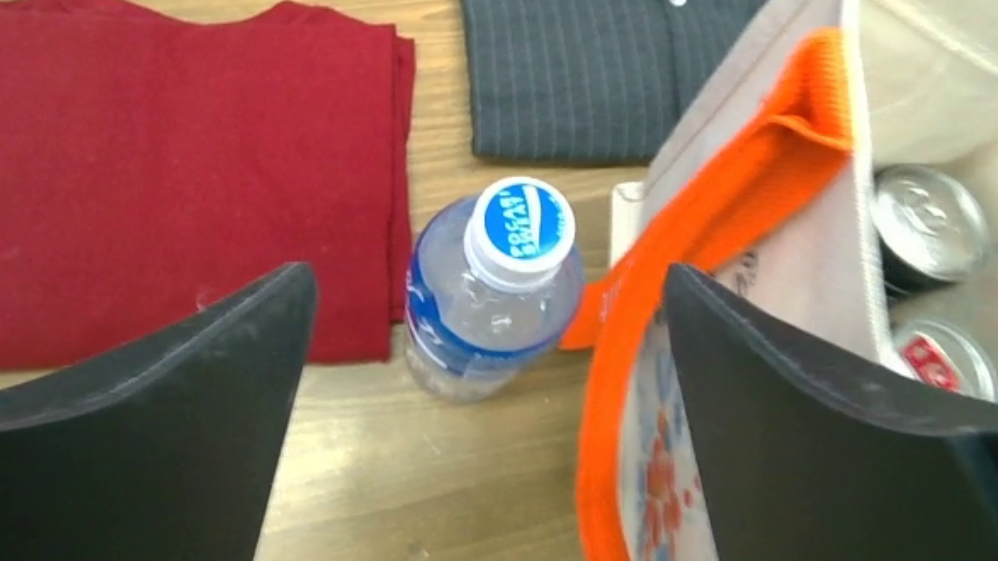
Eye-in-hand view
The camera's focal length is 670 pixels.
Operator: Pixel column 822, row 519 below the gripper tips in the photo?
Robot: Yes.
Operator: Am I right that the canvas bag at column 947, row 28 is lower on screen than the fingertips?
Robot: No.
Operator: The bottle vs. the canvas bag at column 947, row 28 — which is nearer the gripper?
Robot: The bottle.
